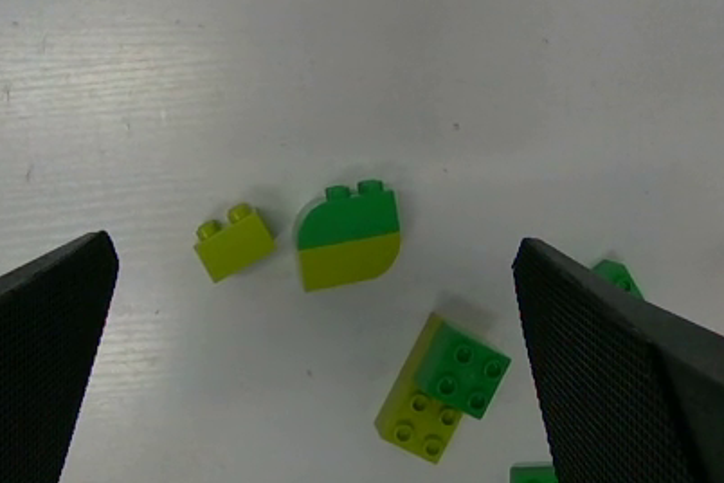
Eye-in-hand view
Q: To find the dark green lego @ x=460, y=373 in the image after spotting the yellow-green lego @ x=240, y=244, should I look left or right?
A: right
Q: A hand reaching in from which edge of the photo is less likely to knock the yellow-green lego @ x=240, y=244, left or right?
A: right
